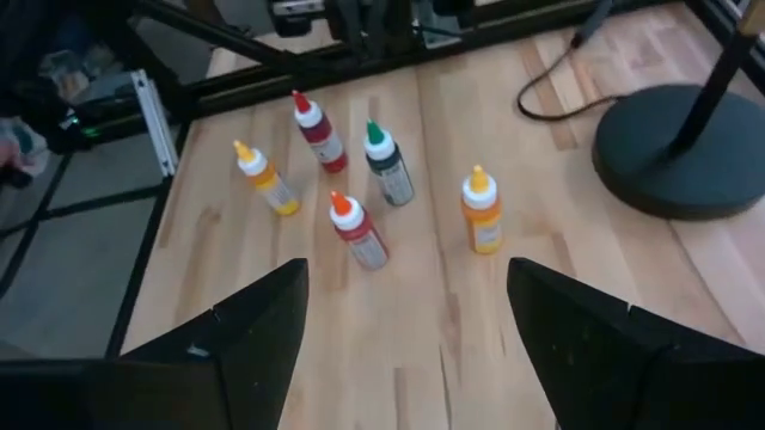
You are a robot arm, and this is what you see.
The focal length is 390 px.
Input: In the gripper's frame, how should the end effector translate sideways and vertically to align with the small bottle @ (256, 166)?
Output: Left 0.142 meters, down 0.043 meters
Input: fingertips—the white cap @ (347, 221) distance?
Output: About 0.234 meters
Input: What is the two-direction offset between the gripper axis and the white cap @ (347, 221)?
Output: Left 0.040 meters, down 0.071 meters
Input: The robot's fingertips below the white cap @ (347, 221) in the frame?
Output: Yes
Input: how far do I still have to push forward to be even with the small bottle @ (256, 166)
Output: About 0.304 meters
